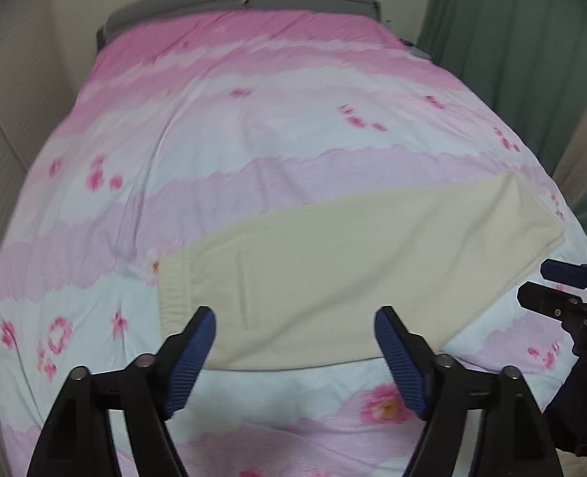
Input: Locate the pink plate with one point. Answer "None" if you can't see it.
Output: None
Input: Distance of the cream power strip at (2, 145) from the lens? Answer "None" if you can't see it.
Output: None
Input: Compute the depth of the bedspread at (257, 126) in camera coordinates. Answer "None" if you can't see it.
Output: 45.4 centimetres
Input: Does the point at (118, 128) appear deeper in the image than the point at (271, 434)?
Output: Yes
